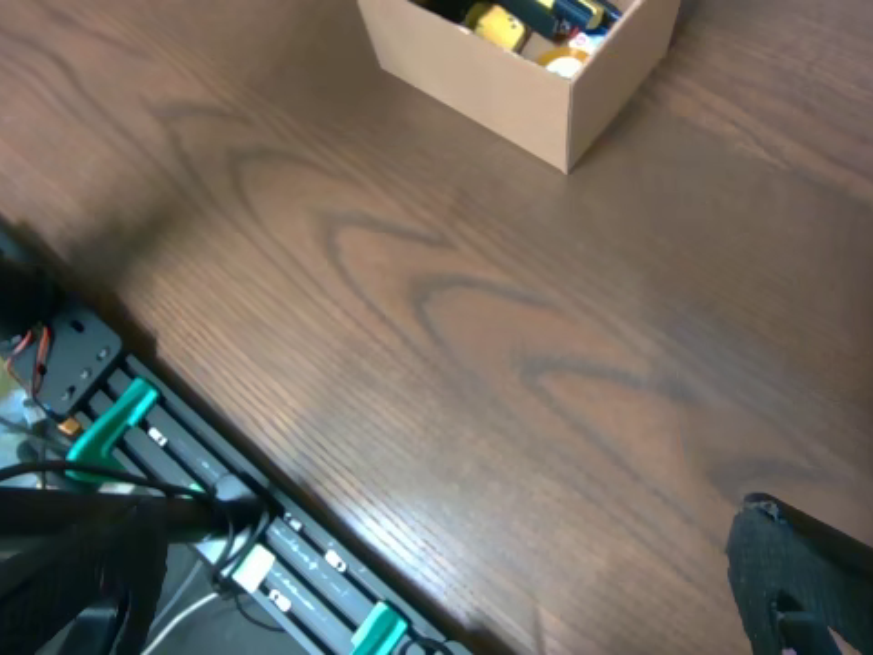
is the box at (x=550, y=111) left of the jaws No.
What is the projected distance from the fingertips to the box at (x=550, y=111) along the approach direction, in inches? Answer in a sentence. Along the gripper's pointing direction, the box at (x=550, y=111) lies ahead of the fingertips by 13.4 in.
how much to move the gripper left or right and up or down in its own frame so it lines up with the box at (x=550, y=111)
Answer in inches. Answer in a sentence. The alignment correction needed for the box at (x=550, y=111) in the gripper's frame is 2.8 in to the right and 1.5 in up.
